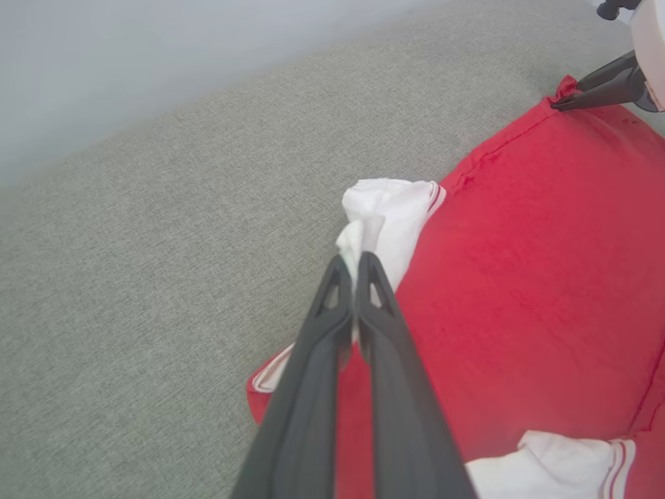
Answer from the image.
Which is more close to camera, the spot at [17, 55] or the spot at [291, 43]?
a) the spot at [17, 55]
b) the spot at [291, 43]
a
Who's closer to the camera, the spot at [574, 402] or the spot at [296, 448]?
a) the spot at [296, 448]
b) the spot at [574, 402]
a
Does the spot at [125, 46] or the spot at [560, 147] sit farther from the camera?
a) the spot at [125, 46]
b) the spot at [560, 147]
a
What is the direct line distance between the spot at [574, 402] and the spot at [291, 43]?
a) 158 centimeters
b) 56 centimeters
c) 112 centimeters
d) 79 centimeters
b
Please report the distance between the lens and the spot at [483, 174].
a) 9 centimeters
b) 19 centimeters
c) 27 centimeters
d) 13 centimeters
c
